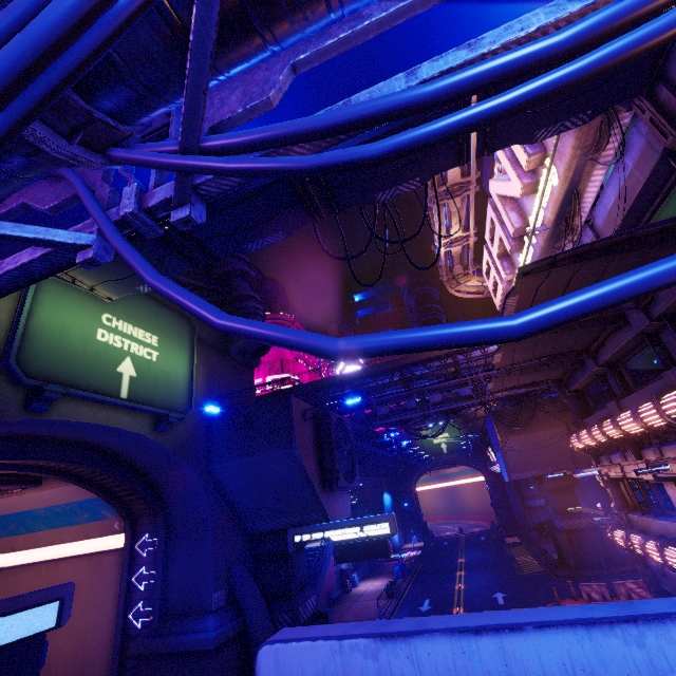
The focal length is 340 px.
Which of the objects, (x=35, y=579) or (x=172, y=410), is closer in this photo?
(x=172, y=410)

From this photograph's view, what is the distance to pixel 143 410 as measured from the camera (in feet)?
45.9

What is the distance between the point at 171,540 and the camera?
55.4 feet

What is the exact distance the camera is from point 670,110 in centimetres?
792

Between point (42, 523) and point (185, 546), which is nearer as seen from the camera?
point (185, 546)

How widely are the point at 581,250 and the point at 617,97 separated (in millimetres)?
3661

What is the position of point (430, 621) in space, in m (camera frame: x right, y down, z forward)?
(0.61, 1.86, 2.21)

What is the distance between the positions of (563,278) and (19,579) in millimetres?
29658

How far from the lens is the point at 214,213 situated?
9398mm

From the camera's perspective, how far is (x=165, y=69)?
2.36 metres

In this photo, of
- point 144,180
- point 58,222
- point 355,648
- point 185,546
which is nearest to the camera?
point 355,648

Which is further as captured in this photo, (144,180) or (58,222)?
(58,222)

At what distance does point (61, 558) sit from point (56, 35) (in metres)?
26.3

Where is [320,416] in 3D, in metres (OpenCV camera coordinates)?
(-0.99, 4.49, 19.28)

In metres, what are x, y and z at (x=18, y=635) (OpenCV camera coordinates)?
(-7.04, 6.55, 7.45)

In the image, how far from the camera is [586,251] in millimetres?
8406

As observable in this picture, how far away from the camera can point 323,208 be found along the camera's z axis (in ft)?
260

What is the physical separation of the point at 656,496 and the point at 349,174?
1847cm

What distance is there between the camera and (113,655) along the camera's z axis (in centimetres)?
1545

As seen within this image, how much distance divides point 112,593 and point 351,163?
78.6 ft

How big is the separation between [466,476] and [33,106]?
86.6 metres

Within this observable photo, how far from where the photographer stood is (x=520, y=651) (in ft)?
6.27

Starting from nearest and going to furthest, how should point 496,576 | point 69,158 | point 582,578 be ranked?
point 69,158 < point 582,578 < point 496,576
